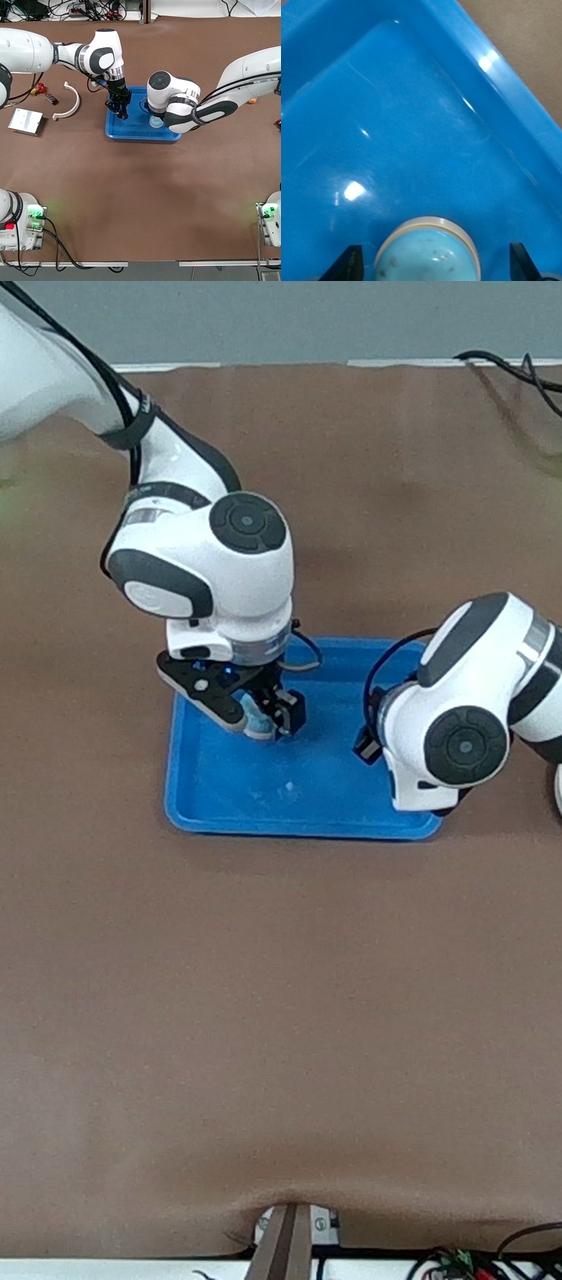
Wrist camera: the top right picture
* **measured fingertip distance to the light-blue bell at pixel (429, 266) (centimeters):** 4
